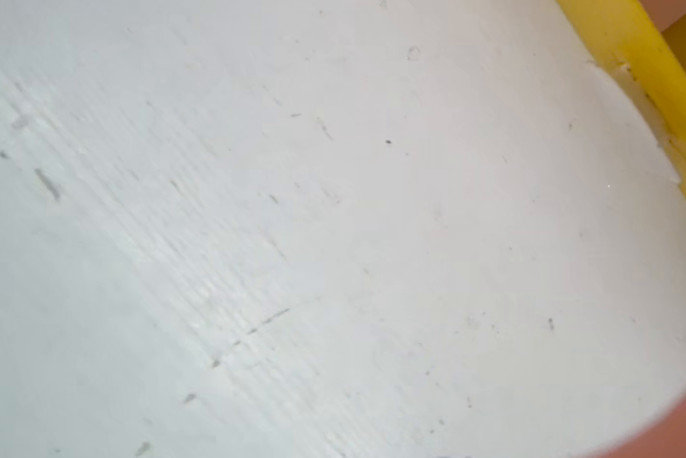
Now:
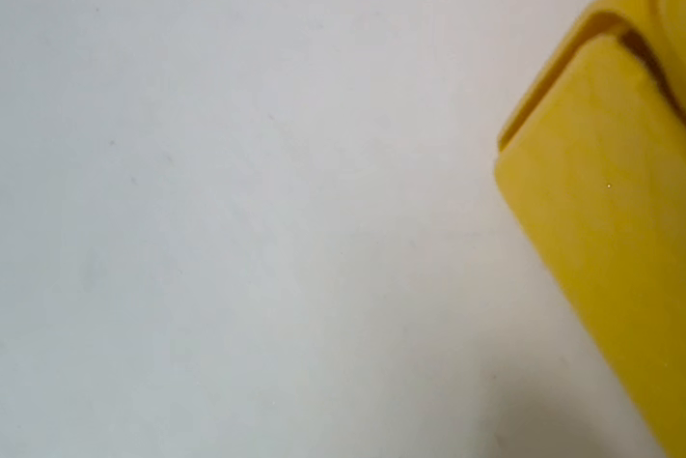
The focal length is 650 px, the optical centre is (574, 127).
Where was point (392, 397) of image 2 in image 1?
out of view
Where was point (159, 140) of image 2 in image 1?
out of view
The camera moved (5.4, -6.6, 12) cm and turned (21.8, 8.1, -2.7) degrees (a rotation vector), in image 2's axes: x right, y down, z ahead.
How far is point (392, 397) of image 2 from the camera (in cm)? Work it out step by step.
In image 1: out of view, so can't triangulate
Depth ≈ 12.7 cm
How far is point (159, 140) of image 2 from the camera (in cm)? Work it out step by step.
In image 1: out of view, so can't triangulate
Depth ≈ 12.5 cm
